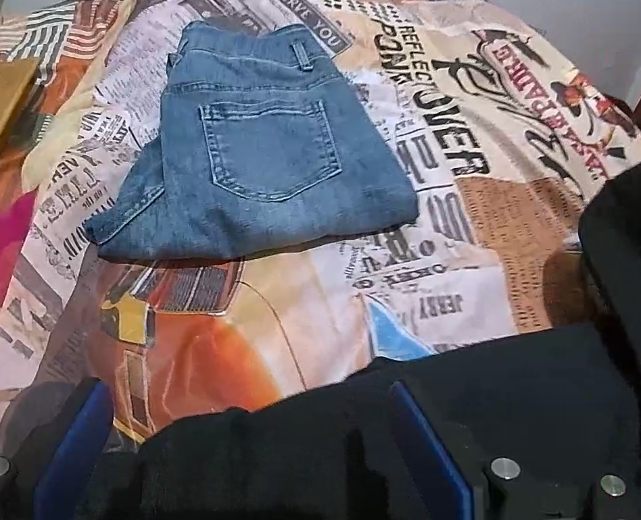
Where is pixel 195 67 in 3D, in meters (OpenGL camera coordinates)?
(-0.120, 0.197, -0.377)

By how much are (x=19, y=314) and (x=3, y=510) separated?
211 mm

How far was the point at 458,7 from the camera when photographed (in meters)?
0.560

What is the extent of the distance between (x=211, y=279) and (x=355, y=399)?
0.173 m

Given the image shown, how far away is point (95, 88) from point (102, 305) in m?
0.295

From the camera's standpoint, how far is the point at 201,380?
244 mm

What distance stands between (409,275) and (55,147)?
0.339m

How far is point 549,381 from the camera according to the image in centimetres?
18.9

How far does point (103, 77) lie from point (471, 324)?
468 millimetres

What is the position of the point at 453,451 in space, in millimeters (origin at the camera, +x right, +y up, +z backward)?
(31, -42, -83)

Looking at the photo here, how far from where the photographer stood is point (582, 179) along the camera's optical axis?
15.33 inches

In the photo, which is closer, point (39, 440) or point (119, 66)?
point (39, 440)

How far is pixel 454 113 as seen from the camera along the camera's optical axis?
38.7 centimetres

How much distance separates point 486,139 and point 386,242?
158mm

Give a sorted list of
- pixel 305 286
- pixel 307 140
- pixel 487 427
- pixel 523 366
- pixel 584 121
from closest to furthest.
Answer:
pixel 487 427, pixel 523 366, pixel 305 286, pixel 307 140, pixel 584 121

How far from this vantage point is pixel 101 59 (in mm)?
472

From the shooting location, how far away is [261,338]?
0.849 ft

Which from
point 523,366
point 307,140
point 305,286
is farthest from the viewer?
point 307,140

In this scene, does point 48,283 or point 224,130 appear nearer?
point 48,283

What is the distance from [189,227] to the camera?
0.293 m

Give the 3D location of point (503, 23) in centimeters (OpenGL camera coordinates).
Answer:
(30.6, 37.1, -53.9)

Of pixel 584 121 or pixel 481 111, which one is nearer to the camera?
pixel 481 111

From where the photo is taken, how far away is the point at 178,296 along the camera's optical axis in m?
0.286
